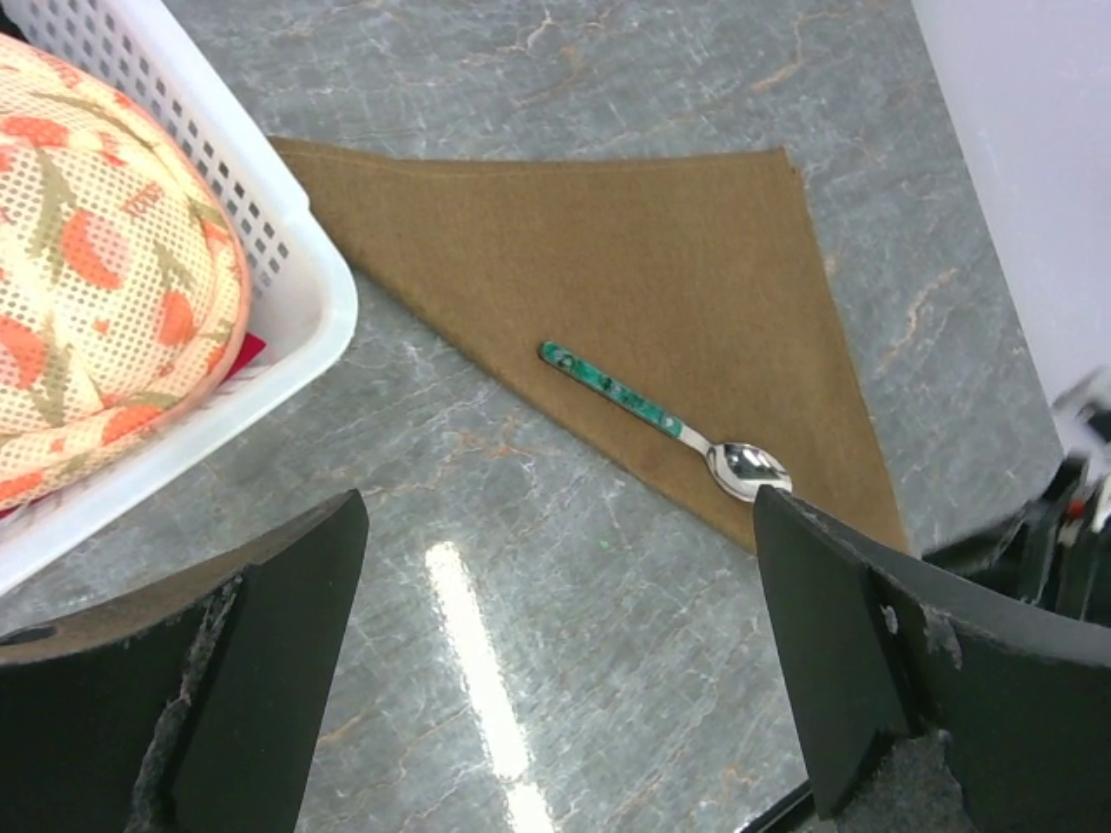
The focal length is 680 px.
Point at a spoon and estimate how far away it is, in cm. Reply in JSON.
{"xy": [742, 467], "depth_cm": 49.1}
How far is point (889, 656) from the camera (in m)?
0.087
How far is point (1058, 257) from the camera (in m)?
0.710
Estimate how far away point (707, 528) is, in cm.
49.1
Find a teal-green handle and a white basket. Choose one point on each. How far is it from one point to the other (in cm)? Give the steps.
Teal-green handle: pixel (552, 354), depth: about 44.6 cm
White basket: pixel (125, 42), depth: about 28.3 cm
Difference in the image plane: about 21.2 cm
Depth difference = 44.6 - 28.3 = 16.3 cm
Distance = sqrt(difference in the image plane^2 + depth difference^2) = sqrt(21.2^2 + 16.3^2) = 26.7 cm
